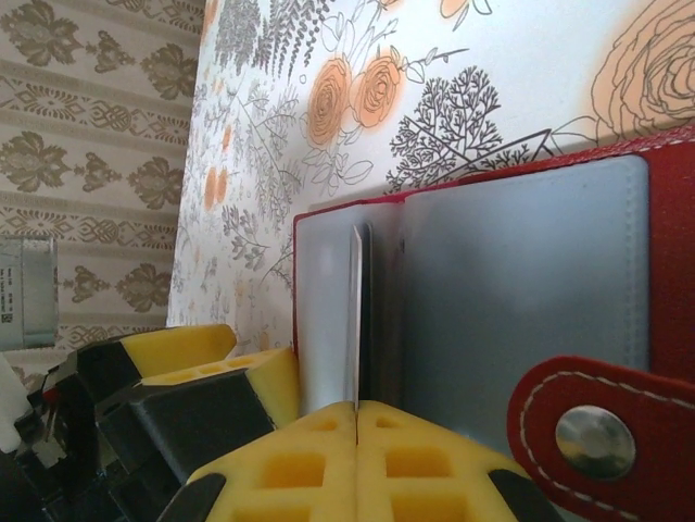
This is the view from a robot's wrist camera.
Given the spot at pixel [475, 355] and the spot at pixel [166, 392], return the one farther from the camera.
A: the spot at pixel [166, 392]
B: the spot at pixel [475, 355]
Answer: A
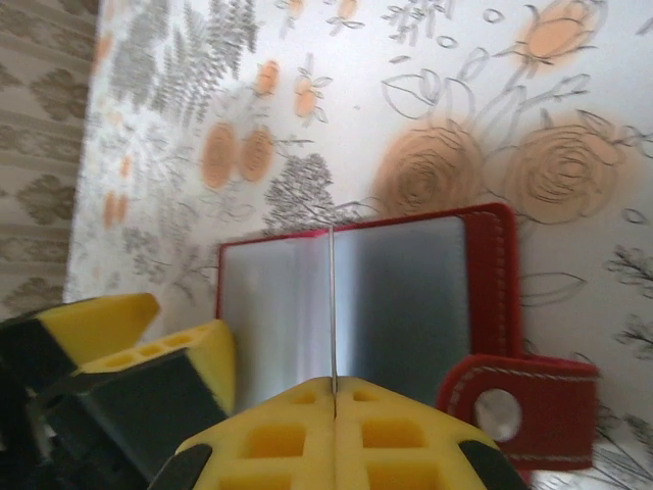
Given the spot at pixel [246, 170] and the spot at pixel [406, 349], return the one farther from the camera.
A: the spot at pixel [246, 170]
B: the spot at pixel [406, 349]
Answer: A
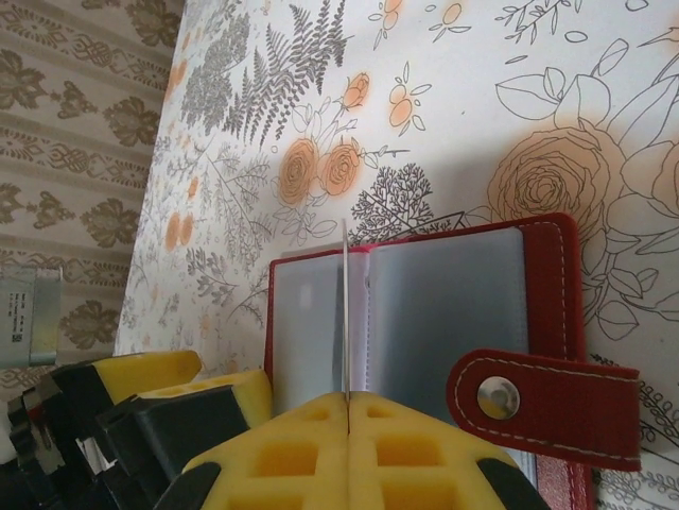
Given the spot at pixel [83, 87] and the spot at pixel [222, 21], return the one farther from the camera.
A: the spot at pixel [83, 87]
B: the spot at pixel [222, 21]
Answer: A
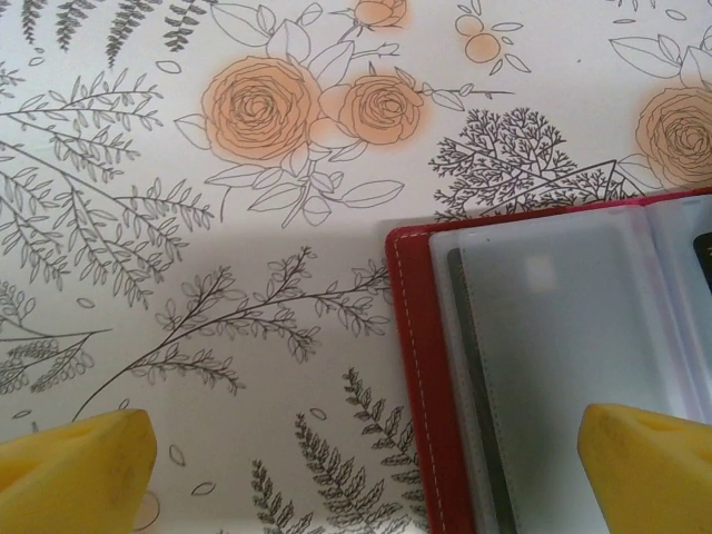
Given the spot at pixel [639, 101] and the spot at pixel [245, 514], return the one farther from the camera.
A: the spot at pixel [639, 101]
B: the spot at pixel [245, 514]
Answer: A
